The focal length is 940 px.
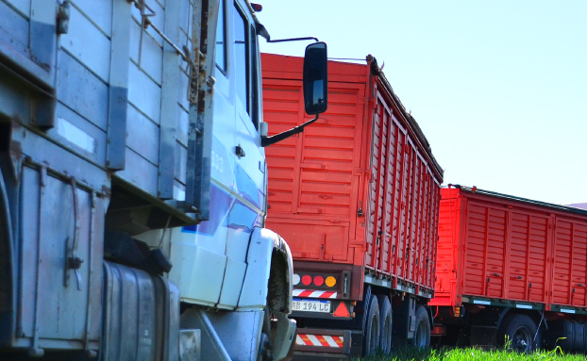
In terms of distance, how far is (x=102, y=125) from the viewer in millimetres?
3460

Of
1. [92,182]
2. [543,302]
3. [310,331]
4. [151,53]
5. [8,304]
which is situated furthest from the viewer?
[543,302]

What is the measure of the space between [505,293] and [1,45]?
17.7m

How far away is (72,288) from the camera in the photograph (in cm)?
319

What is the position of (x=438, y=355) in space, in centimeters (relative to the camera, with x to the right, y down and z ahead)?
(204, 247, 1309)

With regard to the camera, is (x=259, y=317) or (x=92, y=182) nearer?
(x=92, y=182)

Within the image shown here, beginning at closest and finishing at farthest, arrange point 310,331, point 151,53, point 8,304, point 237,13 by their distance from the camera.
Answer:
point 8,304
point 151,53
point 237,13
point 310,331

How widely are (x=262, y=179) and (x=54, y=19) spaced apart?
3729 mm

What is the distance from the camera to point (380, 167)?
38.4 ft

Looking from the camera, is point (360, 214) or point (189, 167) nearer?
point (189, 167)

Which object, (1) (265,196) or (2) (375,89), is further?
(2) (375,89)

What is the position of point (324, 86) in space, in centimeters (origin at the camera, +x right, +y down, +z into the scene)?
(20, -62, 625)

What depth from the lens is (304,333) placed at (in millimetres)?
10531

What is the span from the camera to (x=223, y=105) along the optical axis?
208 inches

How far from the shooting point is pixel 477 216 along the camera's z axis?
62.5ft

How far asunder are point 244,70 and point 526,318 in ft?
50.6

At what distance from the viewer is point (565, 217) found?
2082cm

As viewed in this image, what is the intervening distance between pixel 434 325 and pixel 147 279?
15668 millimetres

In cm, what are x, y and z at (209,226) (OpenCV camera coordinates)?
(-46, 25, 510)

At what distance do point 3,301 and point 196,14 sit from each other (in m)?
2.26

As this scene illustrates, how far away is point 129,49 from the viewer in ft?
12.1

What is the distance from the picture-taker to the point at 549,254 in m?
20.4

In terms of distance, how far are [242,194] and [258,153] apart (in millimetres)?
711
